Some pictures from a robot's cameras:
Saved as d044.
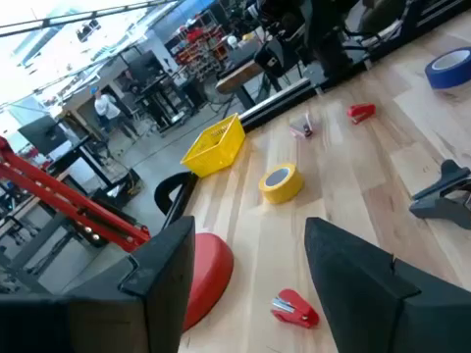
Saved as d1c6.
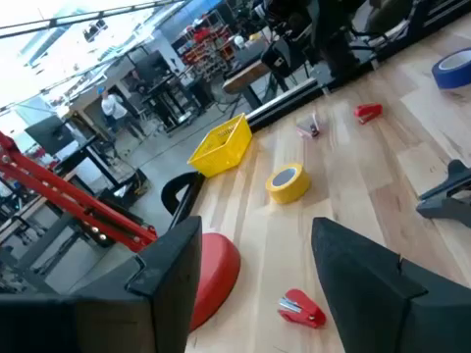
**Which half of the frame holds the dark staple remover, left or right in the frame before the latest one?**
right

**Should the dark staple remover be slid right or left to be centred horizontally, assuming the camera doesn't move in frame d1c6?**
left

